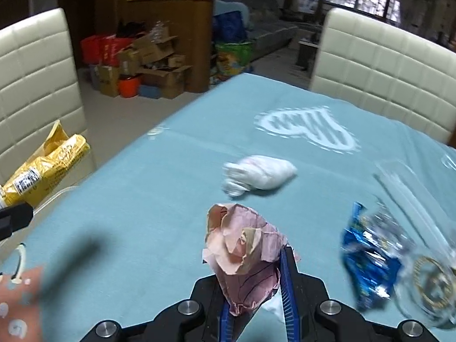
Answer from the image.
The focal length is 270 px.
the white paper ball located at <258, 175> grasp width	4 cm.
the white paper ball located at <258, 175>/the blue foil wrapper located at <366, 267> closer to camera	The blue foil wrapper.
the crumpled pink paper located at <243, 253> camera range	9 cm.
